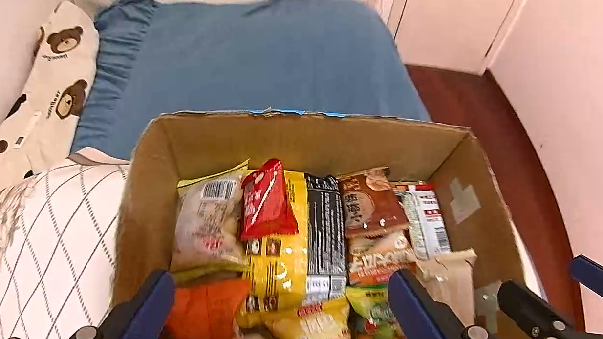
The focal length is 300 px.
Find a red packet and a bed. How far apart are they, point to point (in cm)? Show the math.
Red packet: pixel (266, 205), depth ≈ 24.0 cm
Bed: pixel (258, 61), depth ≈ 92.0 cm
Difference in the image plane ≈ 43.1 cm
Depth difference = 92.0 - 24.0 = 68.0 cm
Straight-line distance = sqrt(difference in the image plane^2 + depth difference^2) = sqrt(43.1^2 + 68.0^2) = 80.5 cm
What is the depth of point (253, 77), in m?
0.88
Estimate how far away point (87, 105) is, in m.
0.82
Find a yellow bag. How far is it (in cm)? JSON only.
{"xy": [278, 247], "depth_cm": 25.5}
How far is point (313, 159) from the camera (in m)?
0.30
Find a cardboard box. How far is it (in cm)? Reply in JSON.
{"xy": [385, 135], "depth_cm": 27.5}
